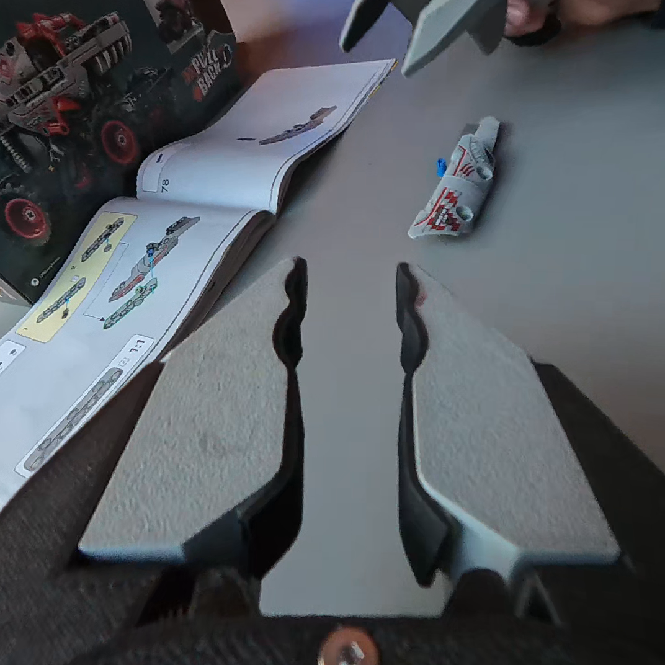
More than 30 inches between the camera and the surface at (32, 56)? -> no
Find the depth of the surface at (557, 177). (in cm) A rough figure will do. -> 25 centimetres
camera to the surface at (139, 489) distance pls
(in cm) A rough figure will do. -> 7 centimetres
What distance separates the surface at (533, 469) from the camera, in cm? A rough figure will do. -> 7 centimetres
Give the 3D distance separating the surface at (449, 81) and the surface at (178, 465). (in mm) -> 350 millimetres
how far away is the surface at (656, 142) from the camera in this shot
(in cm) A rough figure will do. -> 24 centimetres
